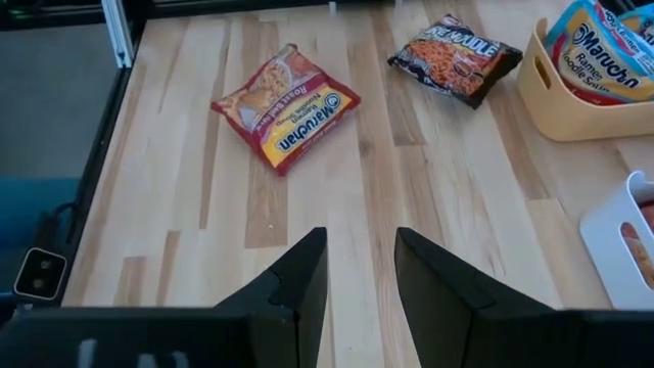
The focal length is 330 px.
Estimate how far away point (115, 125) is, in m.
0.444
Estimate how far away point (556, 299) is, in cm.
32.0
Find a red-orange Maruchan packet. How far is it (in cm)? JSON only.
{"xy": [291, 102], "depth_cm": 40.1}
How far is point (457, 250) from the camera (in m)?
0.346
